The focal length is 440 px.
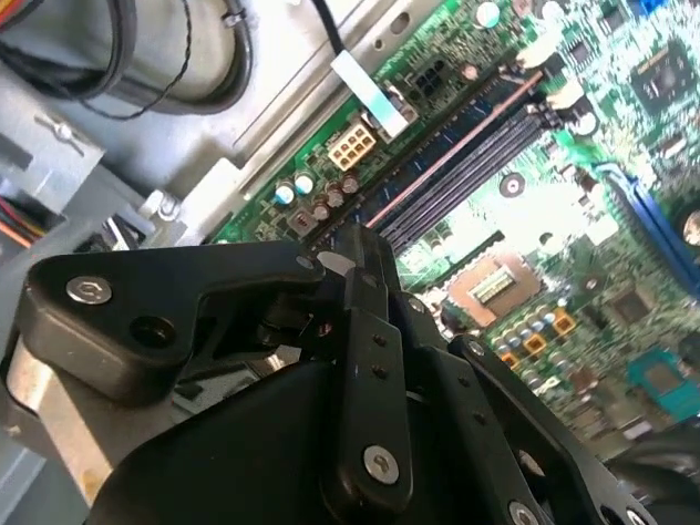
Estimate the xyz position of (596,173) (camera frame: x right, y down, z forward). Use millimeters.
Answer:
(114, -41, 201)

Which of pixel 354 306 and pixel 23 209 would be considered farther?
pixel 23 209

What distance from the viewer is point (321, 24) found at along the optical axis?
18.2 centimetres

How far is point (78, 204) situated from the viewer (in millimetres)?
169

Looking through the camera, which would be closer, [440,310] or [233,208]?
[233,208]

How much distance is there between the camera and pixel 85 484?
0.060 metres

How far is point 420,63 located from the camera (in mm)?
176

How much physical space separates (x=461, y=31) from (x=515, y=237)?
9.8cm

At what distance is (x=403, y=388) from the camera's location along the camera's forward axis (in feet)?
0.265

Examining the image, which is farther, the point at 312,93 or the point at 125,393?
the point at 312,93

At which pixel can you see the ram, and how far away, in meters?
[455,143], 0.162 meters

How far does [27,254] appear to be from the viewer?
0.447 feet

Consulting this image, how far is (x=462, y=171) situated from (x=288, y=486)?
0.161 metres

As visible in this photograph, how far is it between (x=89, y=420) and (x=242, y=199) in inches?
6.17

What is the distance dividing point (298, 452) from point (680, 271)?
0.781ft

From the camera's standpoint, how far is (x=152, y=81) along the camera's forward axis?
0.188 metres

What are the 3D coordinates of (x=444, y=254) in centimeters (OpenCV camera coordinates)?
(4.7, -0.4, 21.8)

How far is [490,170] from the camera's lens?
0.193 metres
